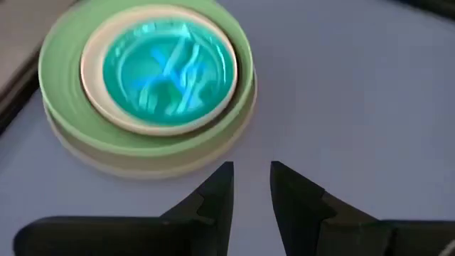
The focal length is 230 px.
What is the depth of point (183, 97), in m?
0.281
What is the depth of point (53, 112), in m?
0.234
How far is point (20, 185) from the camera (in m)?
0.244
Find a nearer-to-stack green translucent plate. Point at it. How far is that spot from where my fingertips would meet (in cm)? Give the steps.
Where the fingertips would meet: pixel (250, 170), depth: about 11.0 cm
Nearer-to-stack green translucent plate: pixel (141, 144), depth: about 24.8 cm
Forward = object depth - fingertip depth = 24.8 - 11.0 = 13.8 cm
Right of the fingertips: about -10.6 cm
Down from the fingertips: about -0.3 cm
Total distance = sqrt(forward^2 + right^2 + down^2) = sqrt(13.8^2 + (-10.6)^2 + (-0.3)^2) = 17.4 cm
